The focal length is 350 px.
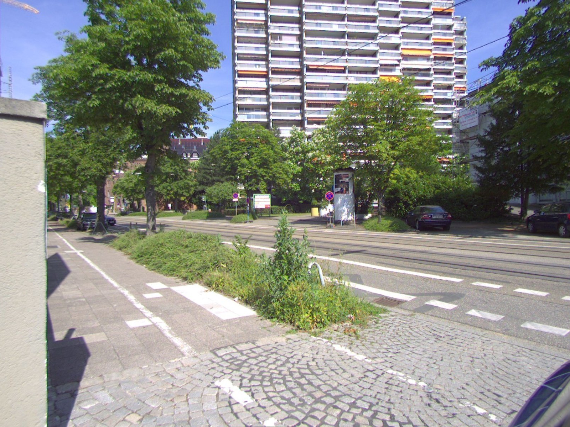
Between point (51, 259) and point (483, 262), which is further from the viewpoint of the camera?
point (51, 259)

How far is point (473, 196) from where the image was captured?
24.7m

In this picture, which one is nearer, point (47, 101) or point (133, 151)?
point (47, 101)

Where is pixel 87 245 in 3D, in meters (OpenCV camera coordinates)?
(-8.41, 1.30, 14.70)

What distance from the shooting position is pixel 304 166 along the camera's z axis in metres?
47.5

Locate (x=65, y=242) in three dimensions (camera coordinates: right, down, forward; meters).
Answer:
(-10.15, 1.31, 15.89)

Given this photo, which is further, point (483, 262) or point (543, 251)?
point (543, 251)

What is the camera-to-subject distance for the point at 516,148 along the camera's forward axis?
61.2 ft

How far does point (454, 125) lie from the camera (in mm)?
36150

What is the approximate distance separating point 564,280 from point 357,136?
65.6 ft

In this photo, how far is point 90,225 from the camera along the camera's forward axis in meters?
26.5

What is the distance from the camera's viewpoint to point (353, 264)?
30.9 feet

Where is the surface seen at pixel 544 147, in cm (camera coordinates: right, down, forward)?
(1280, -316, 1812)

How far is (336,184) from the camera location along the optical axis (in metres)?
27.3

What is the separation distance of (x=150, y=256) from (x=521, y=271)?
351 inches

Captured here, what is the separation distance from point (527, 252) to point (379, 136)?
558 inches

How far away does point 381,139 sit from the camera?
77.9ft

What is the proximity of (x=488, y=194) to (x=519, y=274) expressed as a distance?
18862mm

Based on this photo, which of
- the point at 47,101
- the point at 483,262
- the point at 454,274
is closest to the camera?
the point at 47,101

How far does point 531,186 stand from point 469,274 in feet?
59.4

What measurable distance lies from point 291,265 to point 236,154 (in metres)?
28.8

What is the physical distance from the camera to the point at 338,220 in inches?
1068

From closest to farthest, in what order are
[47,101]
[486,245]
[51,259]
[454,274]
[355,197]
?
[47,101]
[454,274]
[51,259]
[486,245]
[355,197]
